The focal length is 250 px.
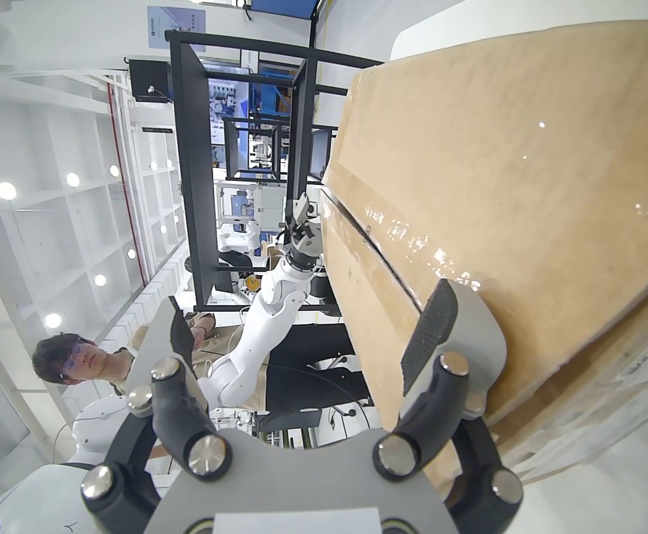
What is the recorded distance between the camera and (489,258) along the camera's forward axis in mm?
92

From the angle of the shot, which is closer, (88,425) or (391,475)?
(391,475)

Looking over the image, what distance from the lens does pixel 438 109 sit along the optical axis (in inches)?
4.78

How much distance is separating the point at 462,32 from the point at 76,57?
423.8 centimetres

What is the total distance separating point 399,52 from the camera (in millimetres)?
491

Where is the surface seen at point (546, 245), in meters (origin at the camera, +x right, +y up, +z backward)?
(0.065, 0.006, -0.073)

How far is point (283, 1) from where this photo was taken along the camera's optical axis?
2.695 metres

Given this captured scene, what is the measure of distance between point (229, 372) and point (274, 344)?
0.135m

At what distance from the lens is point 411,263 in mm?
140

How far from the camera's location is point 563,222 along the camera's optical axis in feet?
0.225

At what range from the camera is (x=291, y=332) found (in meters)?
1.004

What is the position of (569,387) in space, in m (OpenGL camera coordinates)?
(0.076, -0.037, -0.074)

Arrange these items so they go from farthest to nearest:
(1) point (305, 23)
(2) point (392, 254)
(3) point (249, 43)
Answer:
(1) point (305, 23)
(3) point (249, 43)
(2) point (392, 254)

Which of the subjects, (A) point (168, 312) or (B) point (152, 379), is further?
(A) point (168, 312)

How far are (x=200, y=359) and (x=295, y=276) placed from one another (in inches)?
23.25

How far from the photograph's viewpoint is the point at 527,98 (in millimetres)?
80

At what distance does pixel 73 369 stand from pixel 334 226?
1.121 m

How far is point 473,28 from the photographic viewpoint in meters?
0.309

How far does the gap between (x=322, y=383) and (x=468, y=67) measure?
993 millimetres

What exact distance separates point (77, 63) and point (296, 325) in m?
4.021

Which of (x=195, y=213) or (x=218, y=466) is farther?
(x=195, y=213)

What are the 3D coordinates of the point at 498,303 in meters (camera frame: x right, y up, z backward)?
(0.059, -0.013, -0.087)

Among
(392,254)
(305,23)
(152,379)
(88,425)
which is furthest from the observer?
(305,23)
